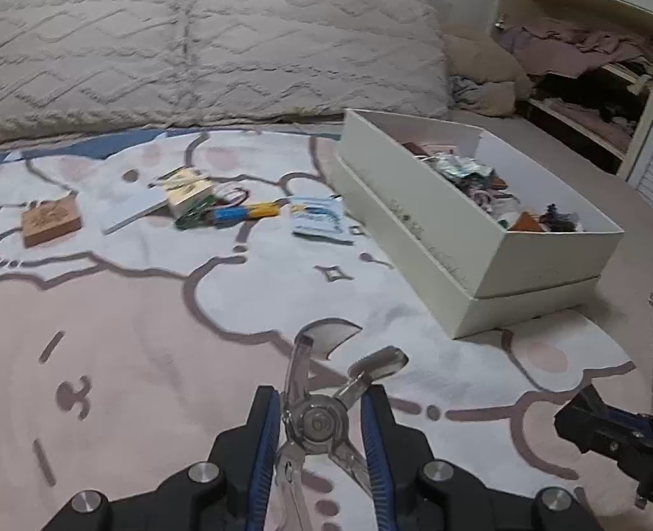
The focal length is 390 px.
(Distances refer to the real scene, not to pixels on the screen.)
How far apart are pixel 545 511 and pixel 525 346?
13.15 inches

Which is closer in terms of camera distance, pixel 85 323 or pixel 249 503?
pixel 249 503

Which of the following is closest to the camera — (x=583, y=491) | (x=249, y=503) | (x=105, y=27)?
(x=249, y=503)

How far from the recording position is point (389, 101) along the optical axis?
0.875 m

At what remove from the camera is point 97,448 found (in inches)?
7.77

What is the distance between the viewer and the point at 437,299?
0.366 meters

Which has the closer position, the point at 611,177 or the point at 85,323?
the point at 85,323

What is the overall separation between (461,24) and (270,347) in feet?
5.128

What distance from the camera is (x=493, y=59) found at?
1153mm

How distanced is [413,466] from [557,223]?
0.446m

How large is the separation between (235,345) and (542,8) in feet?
6.418

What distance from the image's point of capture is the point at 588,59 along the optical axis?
3.286 ft

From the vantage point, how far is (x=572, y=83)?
1200 mm

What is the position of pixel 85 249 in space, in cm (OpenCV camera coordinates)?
(-25.0, -2.1, 35.4)

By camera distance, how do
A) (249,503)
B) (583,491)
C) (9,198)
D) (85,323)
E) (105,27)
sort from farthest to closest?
(105,27) > (9,198) > (85,323) > (583,491) > (249,503)

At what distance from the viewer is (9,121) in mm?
511

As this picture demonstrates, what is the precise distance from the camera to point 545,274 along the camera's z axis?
13.82 inches

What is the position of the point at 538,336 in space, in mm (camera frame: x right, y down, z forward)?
(224, 70, 366)

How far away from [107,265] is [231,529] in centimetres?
34.5

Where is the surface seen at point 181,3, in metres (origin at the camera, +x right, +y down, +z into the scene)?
(-0.323, -0.609, 0.709)

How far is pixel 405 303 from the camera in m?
0.369

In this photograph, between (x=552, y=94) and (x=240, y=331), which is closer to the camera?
(x=240, y=331)

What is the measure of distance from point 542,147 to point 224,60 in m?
0.943
